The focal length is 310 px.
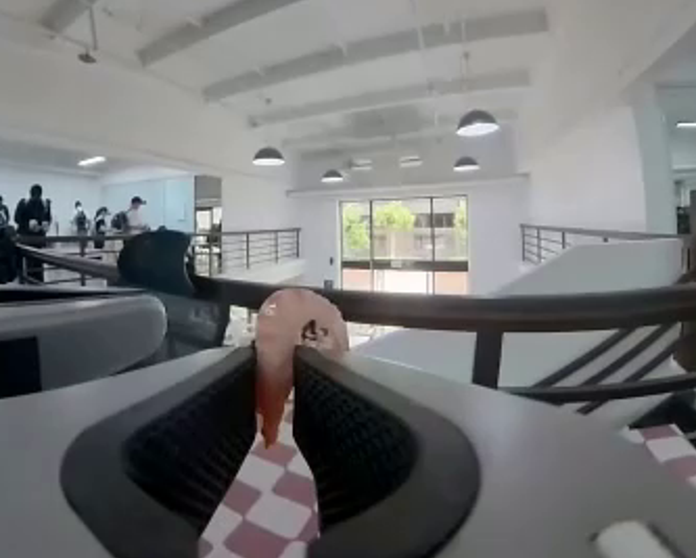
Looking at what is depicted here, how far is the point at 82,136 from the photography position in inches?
110.80

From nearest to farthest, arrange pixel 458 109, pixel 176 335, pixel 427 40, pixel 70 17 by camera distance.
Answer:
1. pixel 176 335
2. pixel 70 17
3. pixel 427 40
4. pixel 458 109

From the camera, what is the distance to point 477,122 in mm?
3390

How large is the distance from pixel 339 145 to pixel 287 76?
6.542 ft

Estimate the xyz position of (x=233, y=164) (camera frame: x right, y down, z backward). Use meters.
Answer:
(-2.123, -2.099, -5.341)

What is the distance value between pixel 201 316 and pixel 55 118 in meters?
4.002

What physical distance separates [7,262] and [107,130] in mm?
2760

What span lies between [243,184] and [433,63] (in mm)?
3933

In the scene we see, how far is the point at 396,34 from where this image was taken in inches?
136.66

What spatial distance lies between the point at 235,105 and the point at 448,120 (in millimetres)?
3976

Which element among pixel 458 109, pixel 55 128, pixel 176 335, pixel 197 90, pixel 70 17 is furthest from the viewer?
pixel 458 109

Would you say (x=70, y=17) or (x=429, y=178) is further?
(x=429, y=178)

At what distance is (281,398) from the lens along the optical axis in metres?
0.114

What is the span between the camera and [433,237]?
594.2 centimetres

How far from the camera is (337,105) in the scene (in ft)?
16.683

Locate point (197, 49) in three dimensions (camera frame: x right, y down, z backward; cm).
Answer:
(-194.8, -303.6, -314.1)

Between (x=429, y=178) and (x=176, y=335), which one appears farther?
(x=429, y=178)

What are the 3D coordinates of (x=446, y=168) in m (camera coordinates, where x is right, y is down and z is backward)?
(1.880, -1.954, -5.654)

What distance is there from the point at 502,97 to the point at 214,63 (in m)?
4.872

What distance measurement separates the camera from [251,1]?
8.217 feet

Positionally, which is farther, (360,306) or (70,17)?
(70,17)

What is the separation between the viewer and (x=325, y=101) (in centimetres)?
515.0

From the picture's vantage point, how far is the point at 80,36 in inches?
83.35
